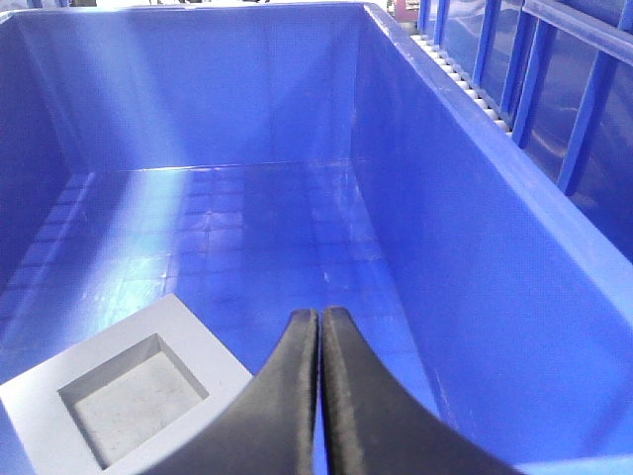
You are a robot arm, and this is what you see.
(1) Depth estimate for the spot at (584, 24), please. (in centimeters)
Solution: 40.9 centimeters
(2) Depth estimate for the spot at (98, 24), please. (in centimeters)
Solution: 45.6 centimeters
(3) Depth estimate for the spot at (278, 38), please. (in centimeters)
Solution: 48.0 centimeters
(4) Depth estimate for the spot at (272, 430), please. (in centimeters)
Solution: 6.8 centimeters
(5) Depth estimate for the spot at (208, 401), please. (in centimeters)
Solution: 21.9 centimeters
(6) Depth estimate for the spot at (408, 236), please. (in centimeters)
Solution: 34.8 centimeters
